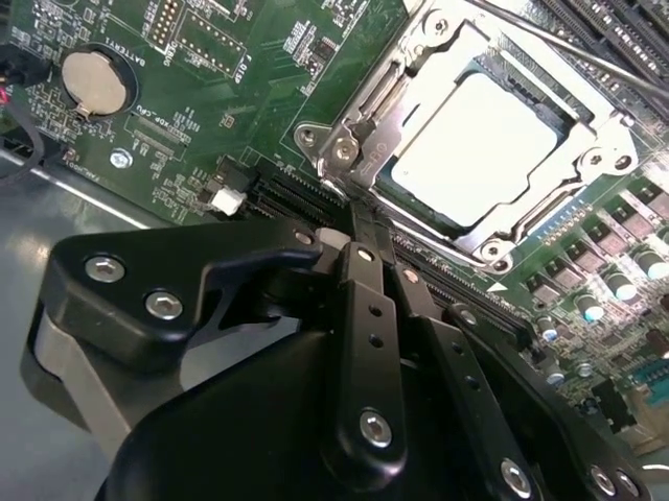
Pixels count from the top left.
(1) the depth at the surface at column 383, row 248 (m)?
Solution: approx. 0.133 meters
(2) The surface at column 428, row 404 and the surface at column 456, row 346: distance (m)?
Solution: approx. 0.018 meters
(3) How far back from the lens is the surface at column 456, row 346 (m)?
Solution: approx. 0.095 meters
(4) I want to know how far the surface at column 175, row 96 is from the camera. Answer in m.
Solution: approx. 0.137 meters
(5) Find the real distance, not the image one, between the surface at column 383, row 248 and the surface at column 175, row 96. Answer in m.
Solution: approx. 0.085 meters
